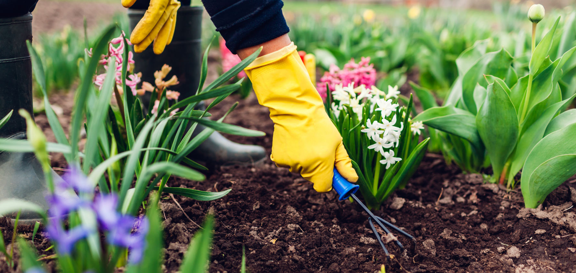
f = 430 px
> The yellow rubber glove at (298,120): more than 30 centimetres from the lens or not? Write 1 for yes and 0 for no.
1
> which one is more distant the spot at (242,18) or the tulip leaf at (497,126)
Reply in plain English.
It would be the tulip leaf at (497,126).
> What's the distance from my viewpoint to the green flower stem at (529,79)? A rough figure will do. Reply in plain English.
64 centimetres or so.
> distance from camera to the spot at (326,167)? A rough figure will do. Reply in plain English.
I'd estimate 58 centimetres.
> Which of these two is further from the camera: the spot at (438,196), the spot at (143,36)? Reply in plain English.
The spot at (438,196).
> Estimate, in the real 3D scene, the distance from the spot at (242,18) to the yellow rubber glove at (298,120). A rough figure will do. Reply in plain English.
My estimate is 15 centimetres.
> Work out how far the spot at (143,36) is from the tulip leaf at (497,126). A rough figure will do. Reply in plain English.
It comes to 53 centimetres.
